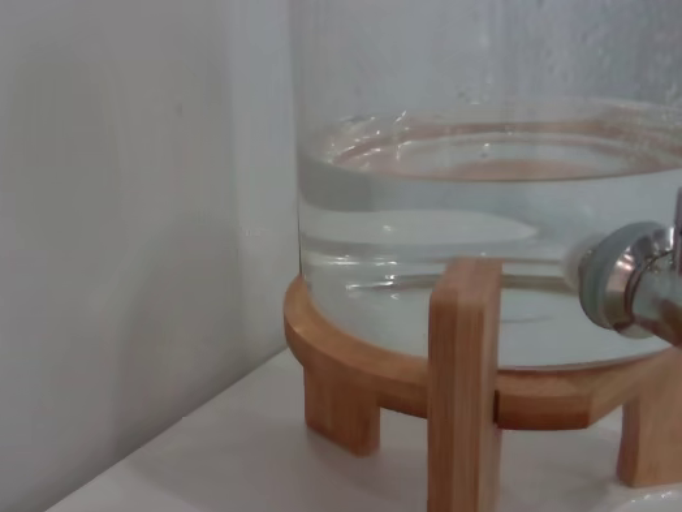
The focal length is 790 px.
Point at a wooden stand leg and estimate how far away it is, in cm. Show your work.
Location: (341, 411)
Edges: (306, 403), (379, 429)
Size in the image = sqrt((379 - 306)**2 + (429 - 403)**2) = 77 px
True size ~ 3.9 cm
Depth = focal length * true size / size in the image = 790 * 3.9 / 77 = 40.0 cm
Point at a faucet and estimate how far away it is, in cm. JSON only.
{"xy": [625, 274], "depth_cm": 21.4}
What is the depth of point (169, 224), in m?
0.392
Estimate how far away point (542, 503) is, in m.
0.335
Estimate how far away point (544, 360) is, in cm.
23.4
